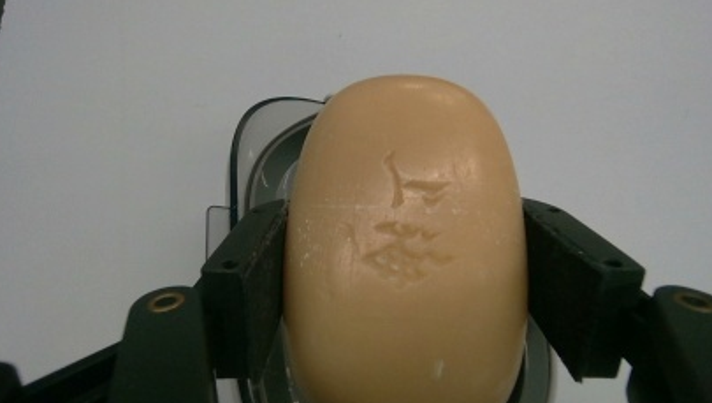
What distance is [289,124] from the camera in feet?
0.484

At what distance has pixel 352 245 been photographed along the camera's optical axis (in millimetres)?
79

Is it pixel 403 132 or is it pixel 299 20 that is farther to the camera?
pixel 299 20

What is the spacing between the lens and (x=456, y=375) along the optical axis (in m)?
0.074

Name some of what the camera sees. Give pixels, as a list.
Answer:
- shallow clear soap dish (261,159)

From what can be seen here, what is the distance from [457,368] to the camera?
0.242ft

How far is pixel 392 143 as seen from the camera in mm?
85

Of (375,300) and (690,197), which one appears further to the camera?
(690,197)

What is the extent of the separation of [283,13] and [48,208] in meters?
0.176

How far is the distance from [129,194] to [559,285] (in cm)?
18.1

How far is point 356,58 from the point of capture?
233 mm

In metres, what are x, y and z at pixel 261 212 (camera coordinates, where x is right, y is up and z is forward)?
(-0.023, -0.003, 0.093)

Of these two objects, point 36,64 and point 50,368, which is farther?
point 36,64

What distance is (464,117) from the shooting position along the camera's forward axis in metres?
0.091

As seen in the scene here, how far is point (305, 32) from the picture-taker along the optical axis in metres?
0.243

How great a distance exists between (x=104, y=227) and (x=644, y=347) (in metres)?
0.193

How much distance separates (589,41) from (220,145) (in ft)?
0.800

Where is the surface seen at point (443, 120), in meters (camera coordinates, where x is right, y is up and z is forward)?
(0.020, 0.019, 0.089)
